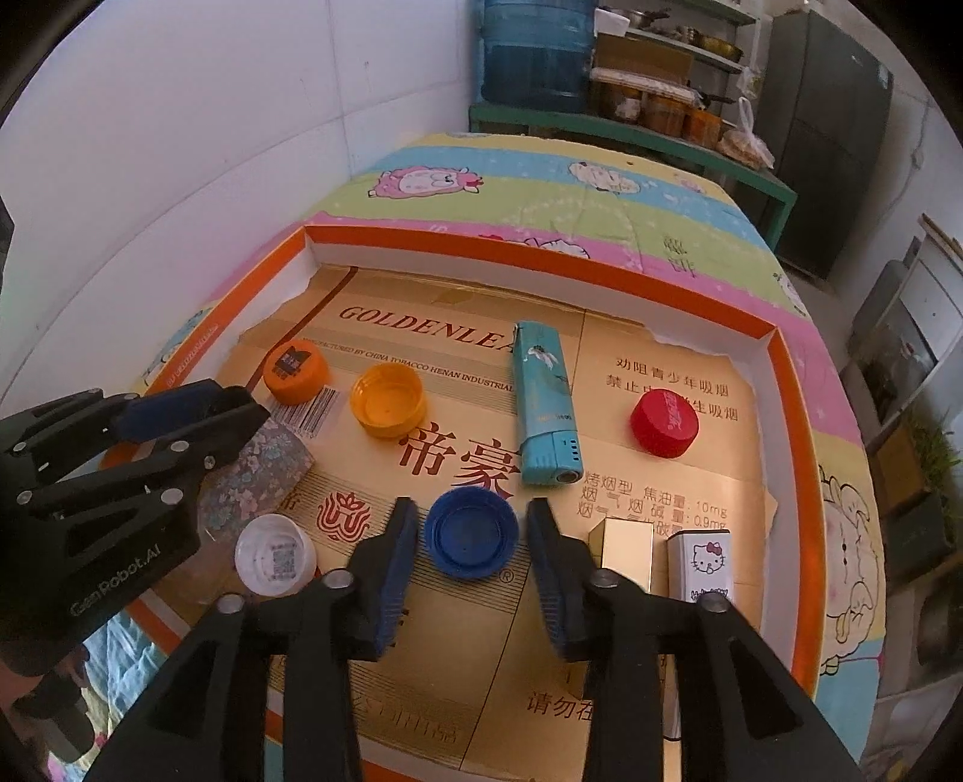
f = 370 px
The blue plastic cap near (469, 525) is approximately 30 mm in width.
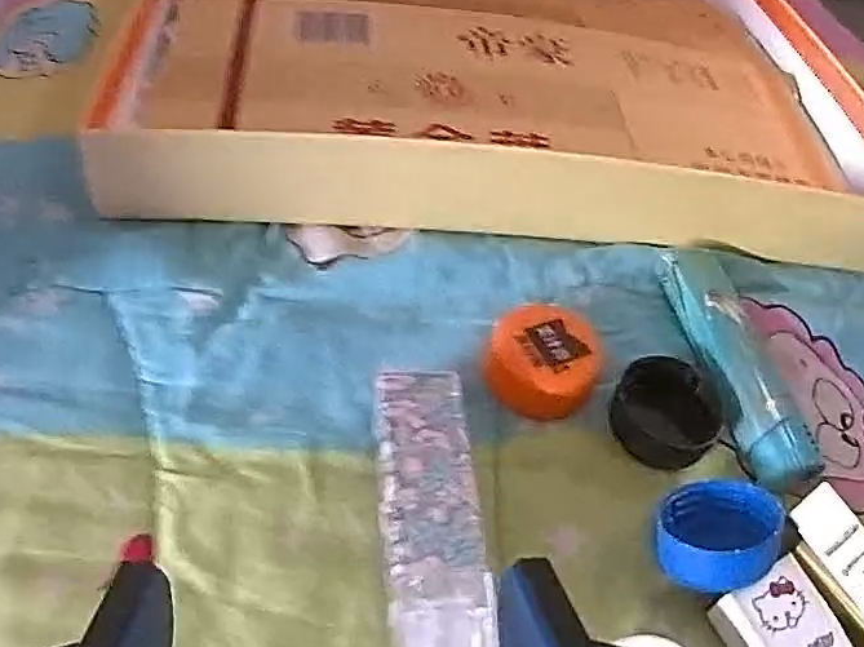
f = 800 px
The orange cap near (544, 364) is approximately 29 mm in width.
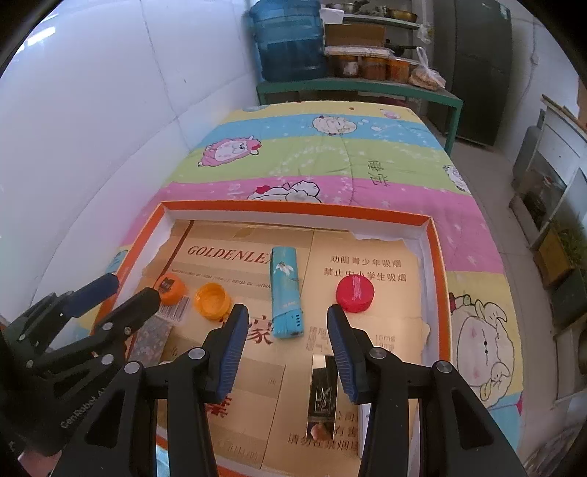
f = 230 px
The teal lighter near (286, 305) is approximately 21 mm in width.
